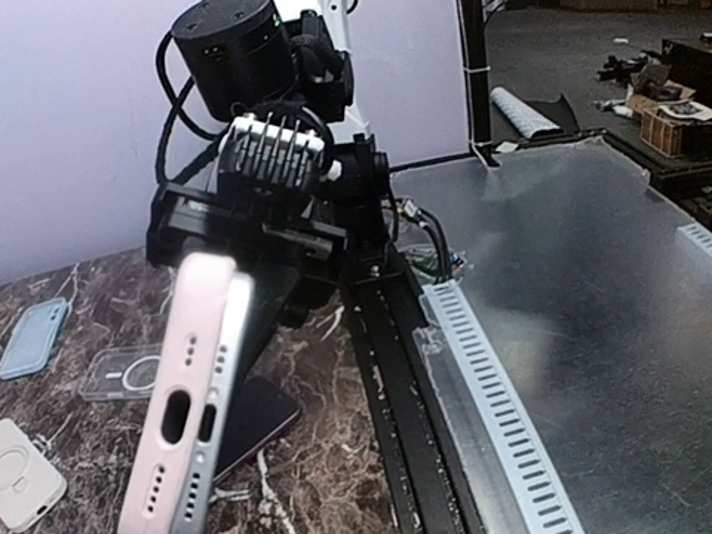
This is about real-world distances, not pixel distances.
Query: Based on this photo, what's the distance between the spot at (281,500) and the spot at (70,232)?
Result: 0.680 m
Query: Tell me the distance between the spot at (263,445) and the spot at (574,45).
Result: 5.237 m
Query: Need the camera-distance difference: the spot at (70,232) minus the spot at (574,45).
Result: -3.670 m
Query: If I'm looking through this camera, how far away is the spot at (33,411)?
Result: 0.471 m
